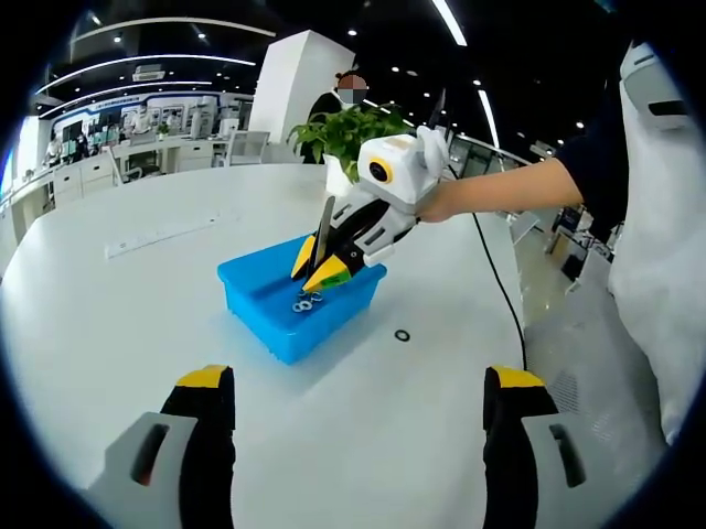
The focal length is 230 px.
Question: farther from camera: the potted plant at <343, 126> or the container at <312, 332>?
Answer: The potted plant

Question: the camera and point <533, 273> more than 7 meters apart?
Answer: No

